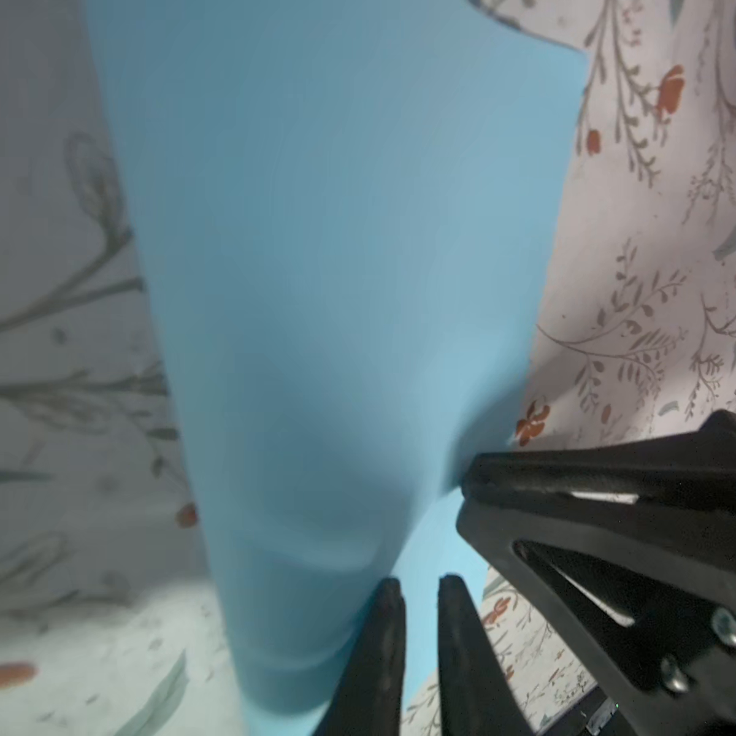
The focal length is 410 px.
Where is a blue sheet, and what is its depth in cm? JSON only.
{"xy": [343, 144], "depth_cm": 6.7}
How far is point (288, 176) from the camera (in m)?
0.064
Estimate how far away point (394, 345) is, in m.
0.088
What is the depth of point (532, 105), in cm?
8.5
